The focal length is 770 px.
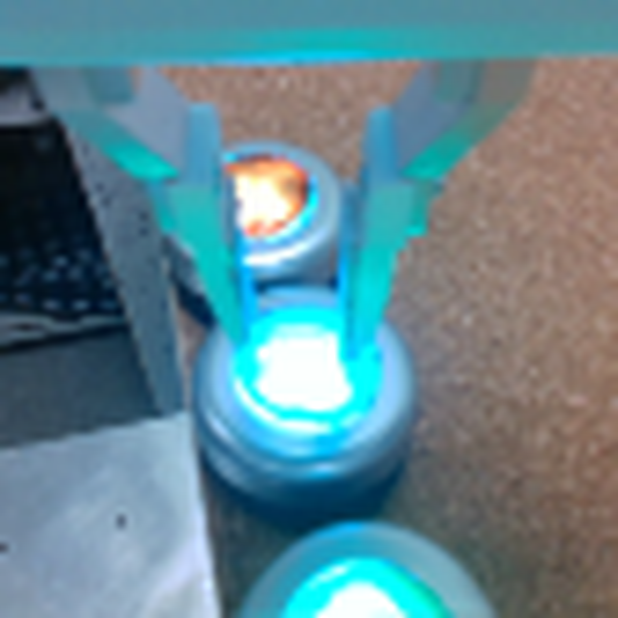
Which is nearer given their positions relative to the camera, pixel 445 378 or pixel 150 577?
pixel 445 378

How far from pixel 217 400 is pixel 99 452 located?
57.1cm

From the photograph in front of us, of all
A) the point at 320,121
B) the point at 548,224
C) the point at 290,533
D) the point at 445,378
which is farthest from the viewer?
the point at 320,121

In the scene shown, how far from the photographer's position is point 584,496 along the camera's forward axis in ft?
0.820

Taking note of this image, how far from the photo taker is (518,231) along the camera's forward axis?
32.2 cm

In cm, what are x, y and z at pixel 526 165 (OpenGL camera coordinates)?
(9.3, 6.5, -34.6)

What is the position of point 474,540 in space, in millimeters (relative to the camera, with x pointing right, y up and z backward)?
(49, -72, -241)

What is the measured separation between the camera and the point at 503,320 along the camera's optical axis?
294 mm

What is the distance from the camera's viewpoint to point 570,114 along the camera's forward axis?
368mm

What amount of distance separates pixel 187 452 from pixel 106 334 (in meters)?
1.191

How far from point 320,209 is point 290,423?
0.088m

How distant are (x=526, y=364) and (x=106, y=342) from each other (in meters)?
1.710

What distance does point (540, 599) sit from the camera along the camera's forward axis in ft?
0.756

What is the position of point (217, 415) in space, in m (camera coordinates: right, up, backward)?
(-0.029, -0.031, -0.227)

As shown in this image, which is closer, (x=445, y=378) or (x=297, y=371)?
(x=297, y=371)

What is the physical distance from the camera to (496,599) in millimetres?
231

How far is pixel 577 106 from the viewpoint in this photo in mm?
371

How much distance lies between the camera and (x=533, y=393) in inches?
10.77

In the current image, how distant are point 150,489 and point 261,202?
0.523m

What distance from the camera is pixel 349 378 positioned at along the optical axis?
22.7cm

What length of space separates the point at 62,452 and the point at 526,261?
57.7cm

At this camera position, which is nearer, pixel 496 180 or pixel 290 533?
pixel 290 533

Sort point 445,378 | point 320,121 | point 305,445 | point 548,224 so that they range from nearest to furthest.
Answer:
point 305,445 → point 445,378 → point 548,224 → point 320,121
